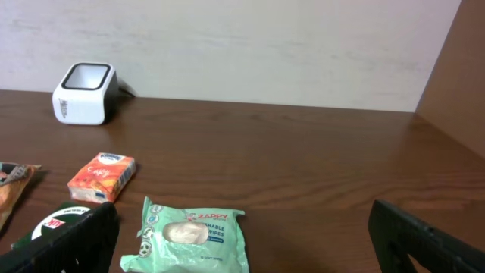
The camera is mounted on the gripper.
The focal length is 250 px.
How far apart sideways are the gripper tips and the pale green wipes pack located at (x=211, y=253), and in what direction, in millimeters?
28 left
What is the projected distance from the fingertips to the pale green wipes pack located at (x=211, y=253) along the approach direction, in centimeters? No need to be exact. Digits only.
9
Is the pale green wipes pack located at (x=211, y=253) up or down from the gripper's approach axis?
down
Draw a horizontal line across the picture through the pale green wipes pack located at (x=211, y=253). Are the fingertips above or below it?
above
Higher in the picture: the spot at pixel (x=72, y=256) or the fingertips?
the fingertips
